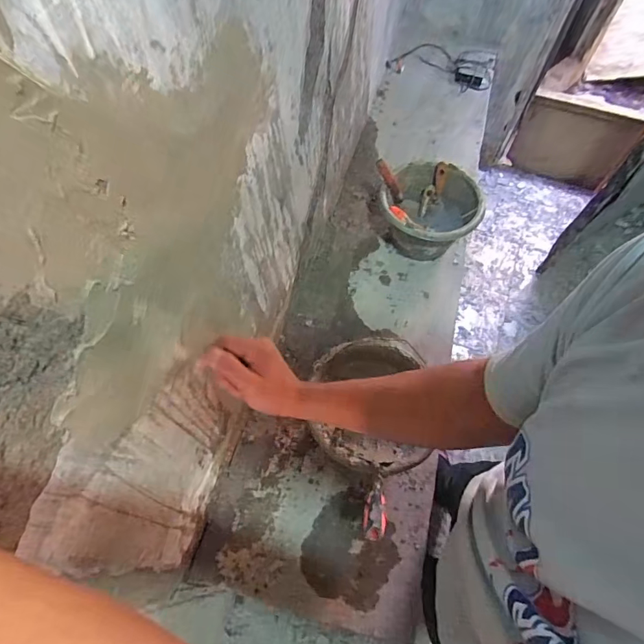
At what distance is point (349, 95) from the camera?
3.804 ft

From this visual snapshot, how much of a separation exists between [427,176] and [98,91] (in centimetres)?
92.0

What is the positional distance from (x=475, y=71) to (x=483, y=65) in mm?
41

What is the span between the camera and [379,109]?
1.471m

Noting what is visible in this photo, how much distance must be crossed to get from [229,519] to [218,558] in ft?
0.228

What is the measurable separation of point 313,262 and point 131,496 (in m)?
0.742

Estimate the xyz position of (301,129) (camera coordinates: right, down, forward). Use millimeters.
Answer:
(-40, -372, 825)

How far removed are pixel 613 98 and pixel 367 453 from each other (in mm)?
2511

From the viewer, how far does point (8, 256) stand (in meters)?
0.305

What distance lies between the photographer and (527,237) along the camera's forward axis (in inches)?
74.49

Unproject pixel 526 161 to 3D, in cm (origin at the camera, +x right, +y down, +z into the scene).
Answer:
(98.0, -77.2, 203.9)

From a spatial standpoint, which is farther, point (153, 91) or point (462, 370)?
point (462, 370)

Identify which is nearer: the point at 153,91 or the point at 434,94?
the point at 153,91

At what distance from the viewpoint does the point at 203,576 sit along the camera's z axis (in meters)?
0.768

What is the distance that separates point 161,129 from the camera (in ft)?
1.372

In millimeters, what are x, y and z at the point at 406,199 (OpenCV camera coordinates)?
(222, -321, 1118)

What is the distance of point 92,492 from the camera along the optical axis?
1.525 feet

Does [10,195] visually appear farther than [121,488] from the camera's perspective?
No

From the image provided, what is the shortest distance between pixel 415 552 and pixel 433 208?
807mm

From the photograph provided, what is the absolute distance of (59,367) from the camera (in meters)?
0.379

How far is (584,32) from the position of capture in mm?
2008

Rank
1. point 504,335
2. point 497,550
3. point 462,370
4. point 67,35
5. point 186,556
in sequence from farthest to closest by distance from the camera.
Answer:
point 504,335 → point 186,556 → point 462,370 → point 497,550 → point 67,35

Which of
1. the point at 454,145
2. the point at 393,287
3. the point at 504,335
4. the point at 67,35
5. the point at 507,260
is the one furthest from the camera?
the point at 507,260
